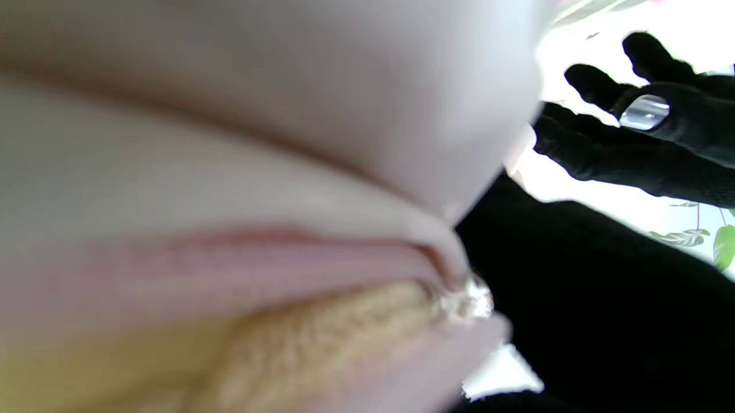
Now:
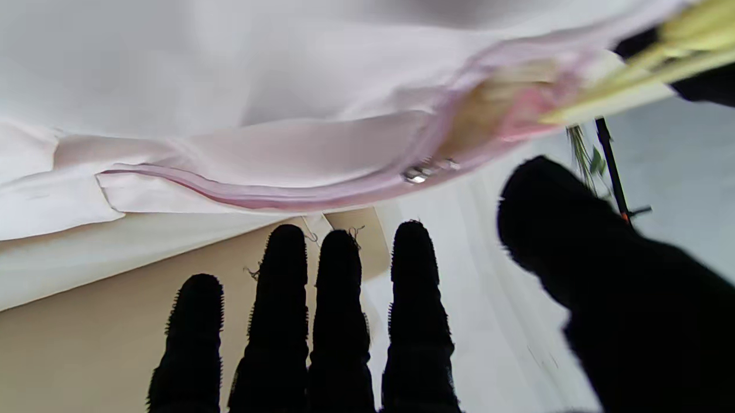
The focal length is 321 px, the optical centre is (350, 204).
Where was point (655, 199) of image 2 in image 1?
out of view
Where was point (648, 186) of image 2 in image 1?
out of view
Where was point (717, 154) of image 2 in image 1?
out of view
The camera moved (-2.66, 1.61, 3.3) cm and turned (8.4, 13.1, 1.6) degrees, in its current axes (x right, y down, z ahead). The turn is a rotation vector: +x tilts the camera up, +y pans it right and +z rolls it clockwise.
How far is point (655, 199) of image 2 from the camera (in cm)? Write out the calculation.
In image 1: out of view, so can't triangulate
Depth ≈ 82.1 cm
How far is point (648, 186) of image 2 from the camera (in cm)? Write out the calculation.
In image 1: out of view, so can't triangulate
Depth ≈ 83.3 cm
